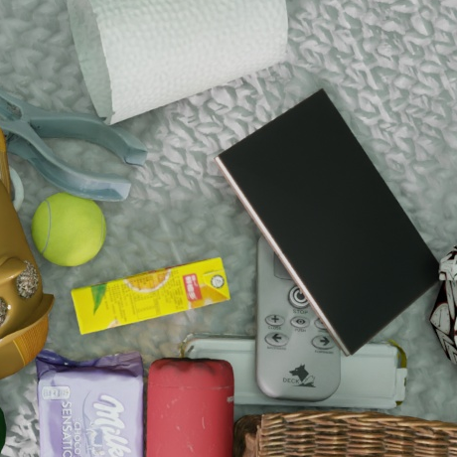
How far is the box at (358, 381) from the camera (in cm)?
83.0
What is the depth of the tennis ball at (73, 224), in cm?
79.8
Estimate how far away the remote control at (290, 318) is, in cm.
81.3
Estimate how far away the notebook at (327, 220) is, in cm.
82.1
